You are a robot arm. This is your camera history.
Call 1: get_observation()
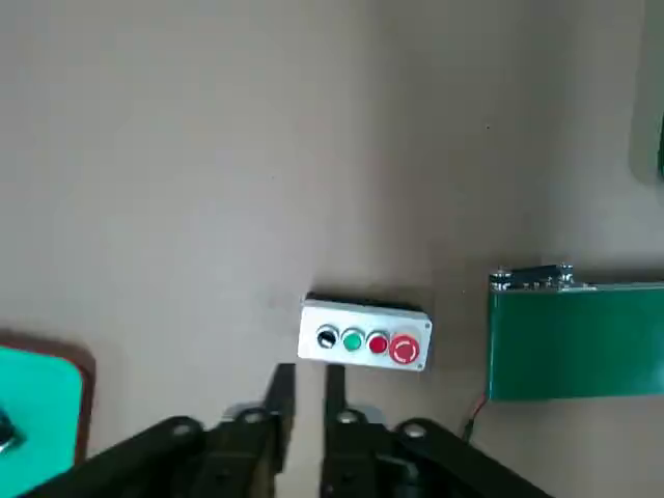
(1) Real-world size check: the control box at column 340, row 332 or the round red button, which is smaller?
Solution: The round red button
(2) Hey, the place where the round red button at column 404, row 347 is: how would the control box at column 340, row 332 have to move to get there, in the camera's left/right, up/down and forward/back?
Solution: 3in right / 1in down / 1in back
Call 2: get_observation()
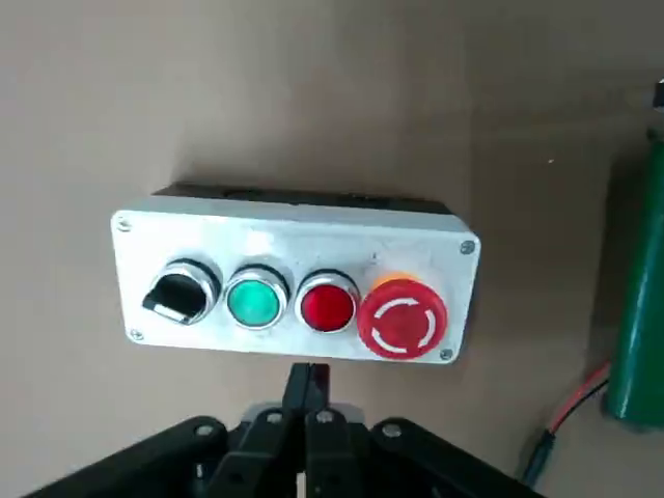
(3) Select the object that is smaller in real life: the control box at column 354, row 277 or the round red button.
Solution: The round red button
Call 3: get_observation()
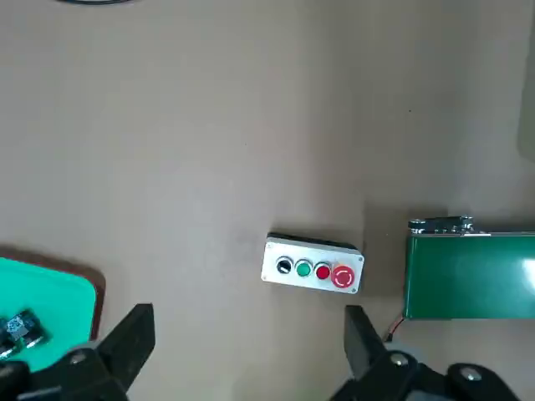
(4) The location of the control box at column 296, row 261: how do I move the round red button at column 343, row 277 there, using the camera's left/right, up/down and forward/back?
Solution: 3in left / 1in up / 1in forward
